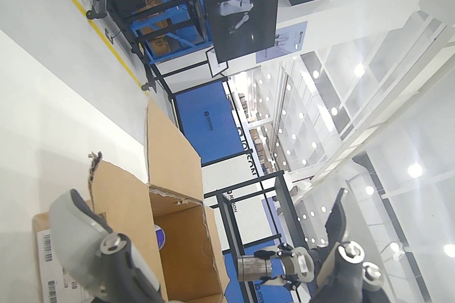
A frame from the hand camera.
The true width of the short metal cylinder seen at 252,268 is 4.7 centimetres.
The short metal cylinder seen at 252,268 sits 43.0 centimetres from the camera.
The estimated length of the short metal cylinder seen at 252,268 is 7.1 centimetres.
